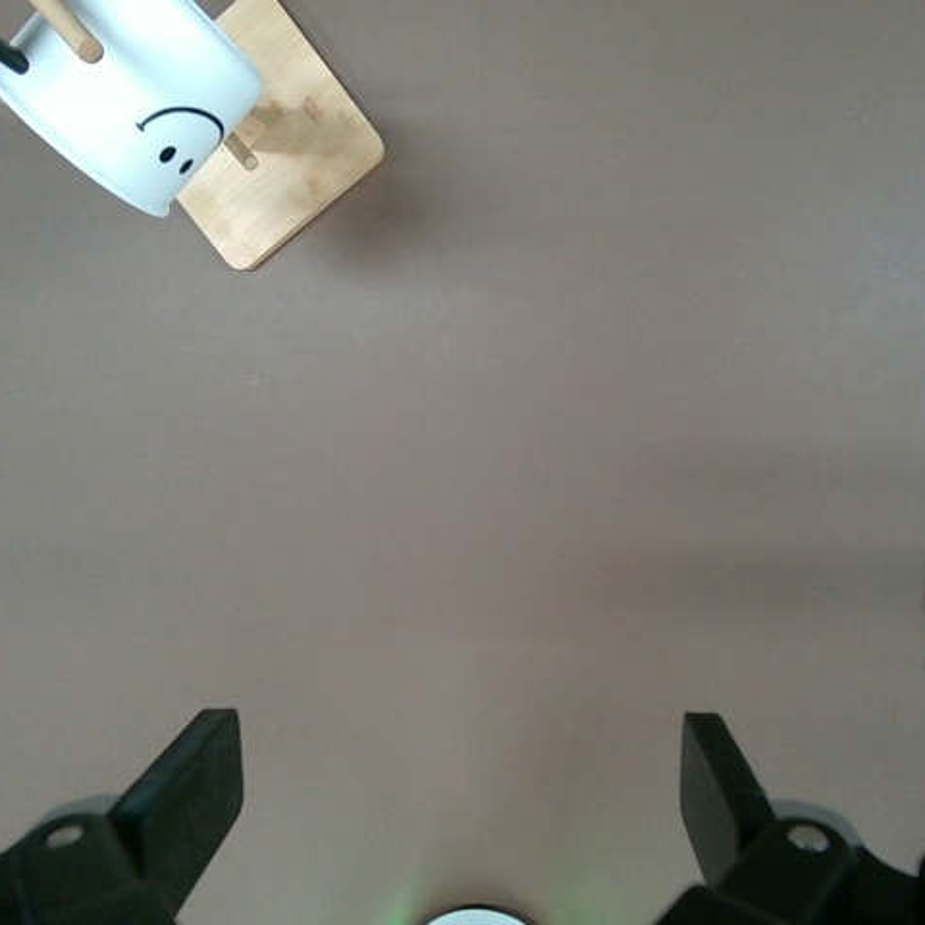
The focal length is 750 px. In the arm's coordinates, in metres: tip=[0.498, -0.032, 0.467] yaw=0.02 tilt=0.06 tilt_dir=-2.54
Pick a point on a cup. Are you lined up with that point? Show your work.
Cup: pixel (128, 99)
Where the gripper would land: (524, 477)
Offset right in the image ≈ -0.164 m
Offset up in the image ≈ 0.209 m
Image right, in the arm's axes = (cos(yaw), sin(yaw)) = (cos(0.02), sin(0.02)) = (1.000, 0.020)
Image up, in the arm's axes = (-sin(yaw), cos(yaw)) = (-0.020, 1.000)
Move = offset right * image right + offset up * image up = -0.164 * (1.000, 0.020) + 0.209 * (-0.020, 1.000) = (-0.168, 0.206) m
Goal = tip + move = (0.498, -0.032) + (-0.168, 0.206) = (0.330, 0.174) m
Length of the move = sqrt((-0.168)^2 + 0.206^2) = 0.266 m
Lined up (within 0.02 m)? 0.266 >= 0.02, so no
